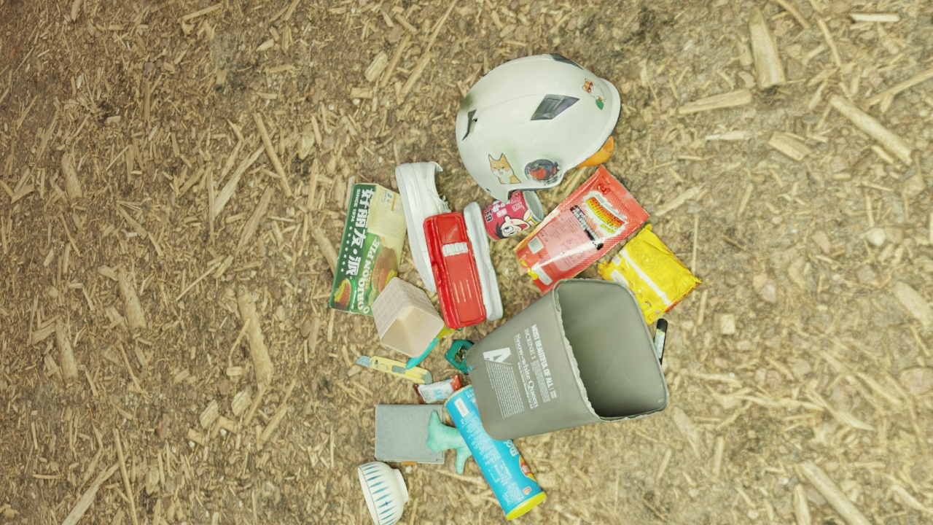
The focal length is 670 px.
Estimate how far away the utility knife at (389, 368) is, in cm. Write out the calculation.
Edges: (359, 356), (432, 380)
Actual size across the view ≈ 14.3 cm
Apparent size = √((432 − 359)² + (380 − 356)²) = 77 px
Distance from the camera = focal length × actual size ÷ apparent size = 670 × 14.3 ÷ 77 = 124.4 cm
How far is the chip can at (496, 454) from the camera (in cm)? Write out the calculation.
Edges: (460, 389), (528, 511)
Actual size across the view ≈ 22.5 cm
Apparent size = √((528 − 460)² + (511 − 389)²) = 140 px
Distance from the camera = focal length × actual size ÷ apparent size = 670 × 22.5 ÷ 140 = 107.7 cm
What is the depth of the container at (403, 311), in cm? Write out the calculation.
Edges: (378, 295), (432, 340)
Actual size across the view ≈ 12.5 cm
Apparent size = √((432 − 378)² + (340 − 295)²) = 70 px
Distance from the camera = focal length × actual size ÷ apparent size = 670 × 12.5 ÷ 70 = 119.6 cm
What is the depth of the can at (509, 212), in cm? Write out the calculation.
Edges: (485, 227), (540, 201)
Actual size across the view ≈ 10.4 cm
Apparent size = √((540 − 485)² + (227 − 201)²) = 61 px
Distance from the camera = focal length × actual size ÷ apparent size = 670 × 10.4 ÷ 61 = 114.2 cm
